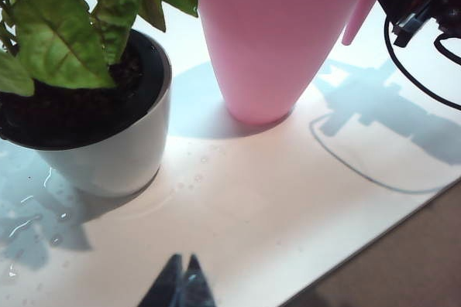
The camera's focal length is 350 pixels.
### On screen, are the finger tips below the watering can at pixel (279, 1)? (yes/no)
Yes.

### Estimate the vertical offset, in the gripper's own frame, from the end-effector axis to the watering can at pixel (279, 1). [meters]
0.037 up

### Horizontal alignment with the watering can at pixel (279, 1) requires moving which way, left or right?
right

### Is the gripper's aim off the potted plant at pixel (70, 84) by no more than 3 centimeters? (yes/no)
No.

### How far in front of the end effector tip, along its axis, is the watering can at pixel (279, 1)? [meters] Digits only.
0.194

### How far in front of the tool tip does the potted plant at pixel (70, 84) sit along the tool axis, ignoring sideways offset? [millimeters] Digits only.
85

